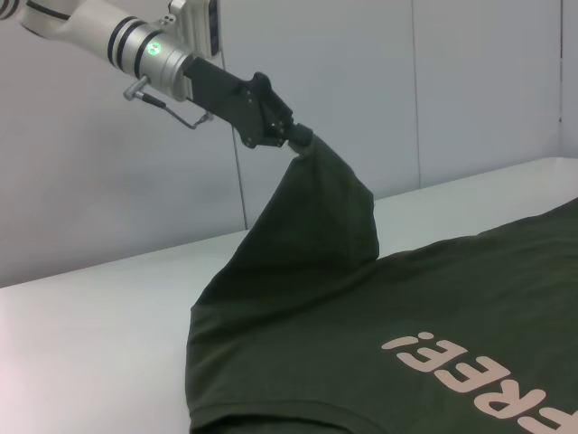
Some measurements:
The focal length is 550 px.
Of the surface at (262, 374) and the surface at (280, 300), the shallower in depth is the surface at (262, 374).
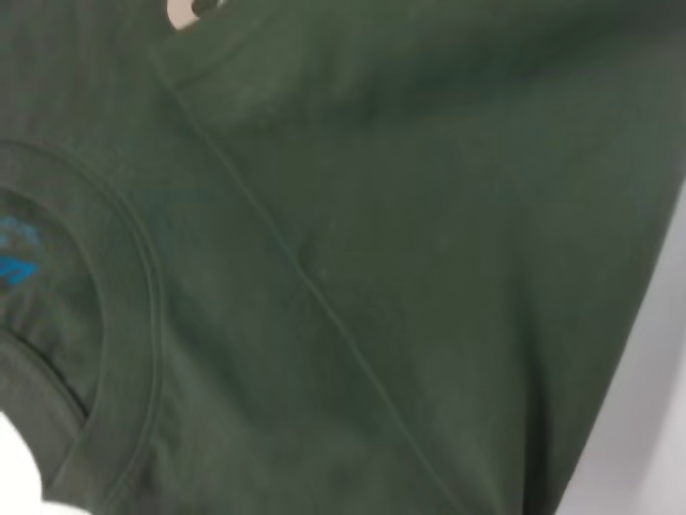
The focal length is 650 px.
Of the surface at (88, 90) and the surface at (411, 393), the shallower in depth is the surface at (411, 393).
